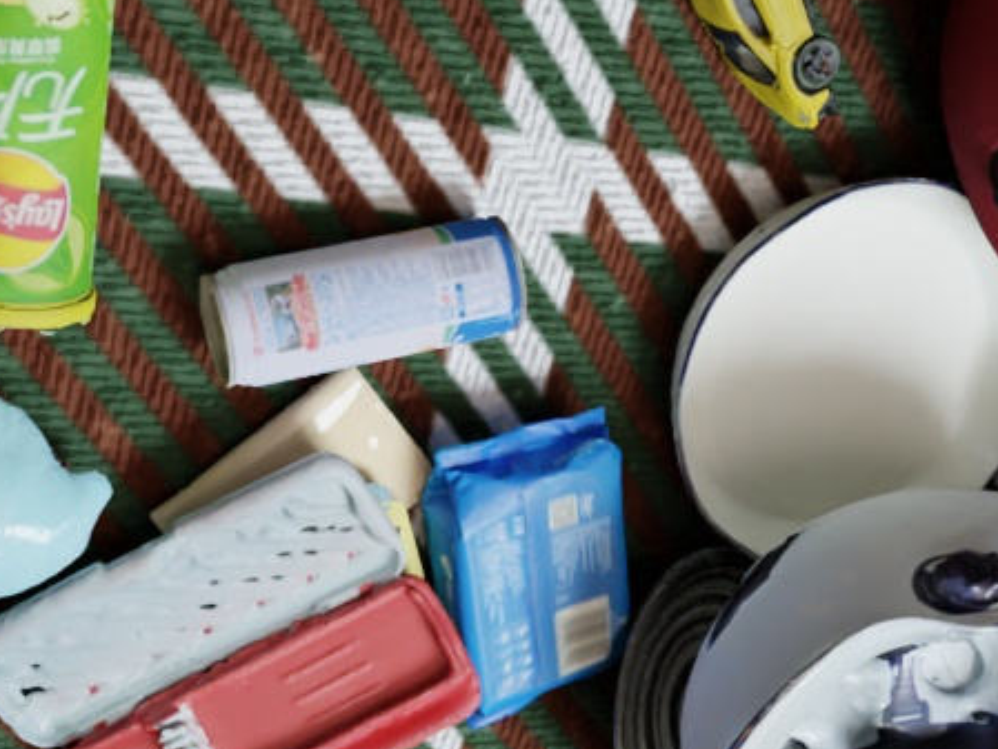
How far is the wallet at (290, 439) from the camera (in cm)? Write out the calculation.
Endpoints: (150, 516), (413, 516)
Physical size ≈ 12.1 cm
Apparent size = 413 - 150 = 263 px
Focal length ≈ 2040 px
Distance = focal length × physical size / apparent size = 2040 × 12.1 / 263 = 93.9 cm
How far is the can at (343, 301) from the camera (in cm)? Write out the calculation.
Endpoints: (205, 334), (520, 268)
Physical size ≈ 14.0 cm
Apparent size = √((520 - 205)² + (334 - 268)²) = 322 px
Distance = focal length × physical size / apparent size = 2040 × 14.0 / 322 = 88.7 cm
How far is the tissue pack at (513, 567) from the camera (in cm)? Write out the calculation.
Endpoints: (520, 426), (520, 710)
Physical size ≈ 13.6 cm
Apparent size = 710 - 426 = 284 px
Distance = focal length × physical size / apparent size = 2040 × 13.6 / 284 = 97.7 cm
